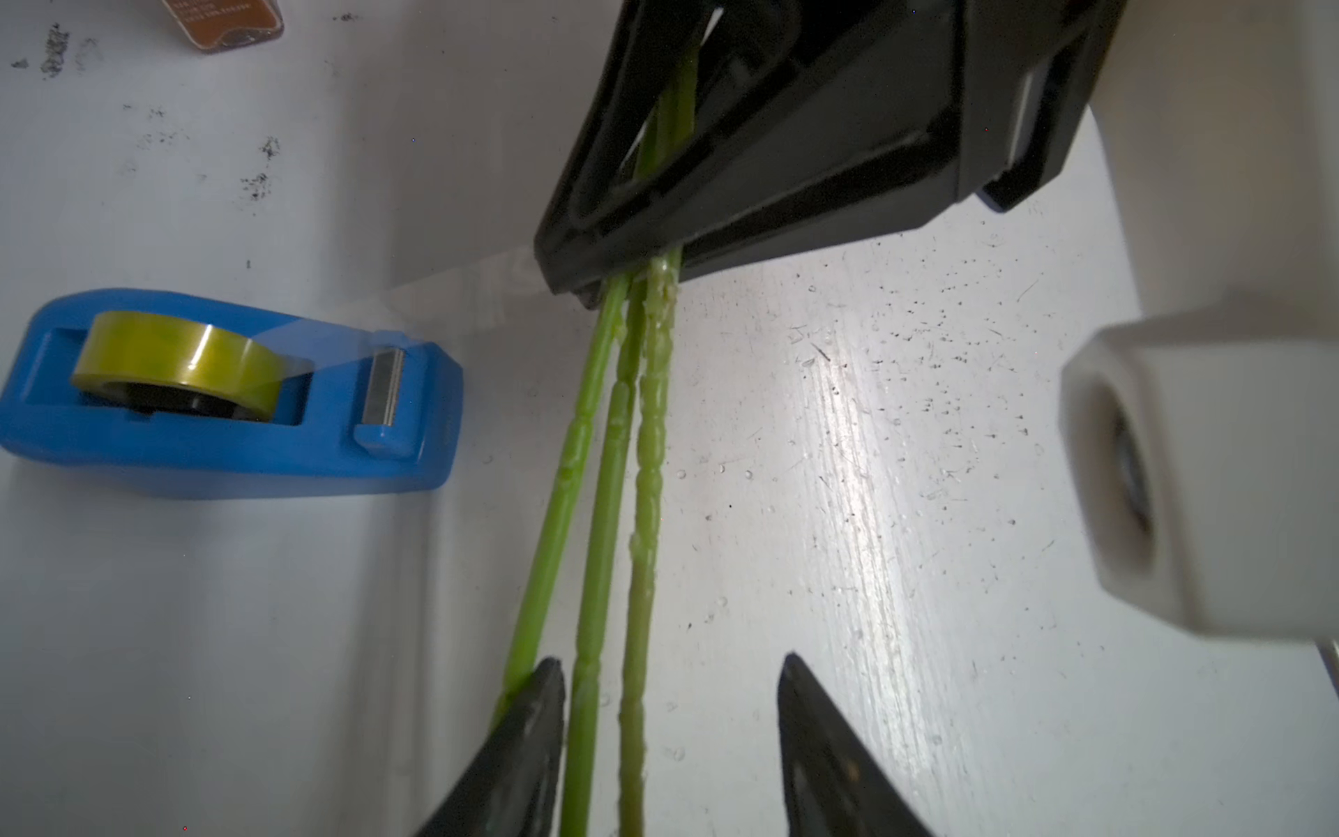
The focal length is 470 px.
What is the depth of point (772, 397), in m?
0.215
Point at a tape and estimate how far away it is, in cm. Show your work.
Location: (174, 358)
Edge pixels: (171, 413), (190, 320)
Apparent size = sqrt((190 - 171)^2 + (413 - 320)^2) = 95 px
Actual size: about 2.7 cm
Distance from the camera = focal length * actual size / apparent size = 470 * 2.7 / 95 = 13.4 cm
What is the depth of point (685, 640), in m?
0.183
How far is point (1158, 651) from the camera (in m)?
0.201
